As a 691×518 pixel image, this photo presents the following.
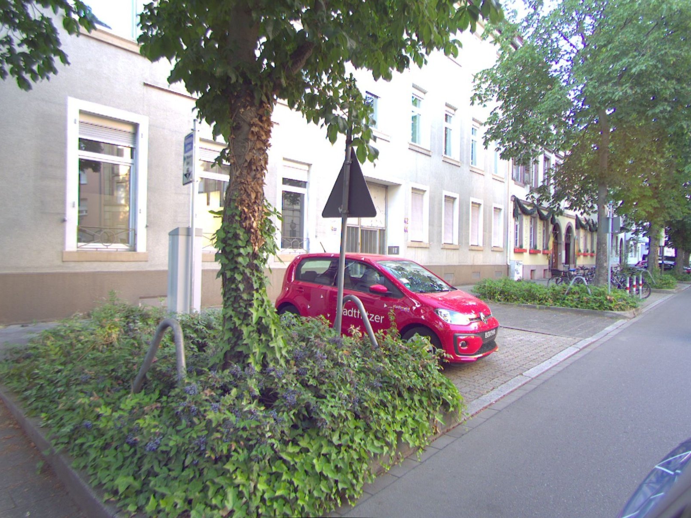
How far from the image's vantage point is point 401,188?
50.2ft

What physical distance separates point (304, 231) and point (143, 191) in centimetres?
454

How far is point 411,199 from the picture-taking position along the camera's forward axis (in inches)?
616

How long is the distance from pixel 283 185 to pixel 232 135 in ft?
27.0

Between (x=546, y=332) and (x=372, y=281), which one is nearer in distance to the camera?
(x=372, y=281)

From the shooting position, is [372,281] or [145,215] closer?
[372,281]

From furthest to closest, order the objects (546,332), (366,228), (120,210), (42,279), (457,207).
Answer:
(457,207)
(366,228)
(546,332)
(120,210)
(42,279)

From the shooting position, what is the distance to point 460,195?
60.6ft

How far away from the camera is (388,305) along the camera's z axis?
584 centimetres

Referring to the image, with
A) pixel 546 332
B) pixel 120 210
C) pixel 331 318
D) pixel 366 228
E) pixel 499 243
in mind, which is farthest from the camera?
pixel 499 243

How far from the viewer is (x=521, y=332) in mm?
8620

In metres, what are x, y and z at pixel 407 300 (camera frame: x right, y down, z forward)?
(0.81, 0.53, 5.72)

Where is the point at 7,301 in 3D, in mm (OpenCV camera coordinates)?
(-5459, 654, 6668)

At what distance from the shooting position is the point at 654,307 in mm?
13712

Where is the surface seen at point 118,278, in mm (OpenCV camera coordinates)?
(-4323, 358, 7956)

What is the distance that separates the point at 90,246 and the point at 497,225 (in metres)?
18.9

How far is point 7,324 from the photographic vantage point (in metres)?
6.63

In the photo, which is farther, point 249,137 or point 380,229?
point 380,229

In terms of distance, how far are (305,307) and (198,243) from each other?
30117 mm

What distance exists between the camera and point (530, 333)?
860 cm

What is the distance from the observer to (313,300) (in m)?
6.77

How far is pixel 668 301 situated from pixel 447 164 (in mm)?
9226

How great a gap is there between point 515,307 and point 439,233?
5.76 metres
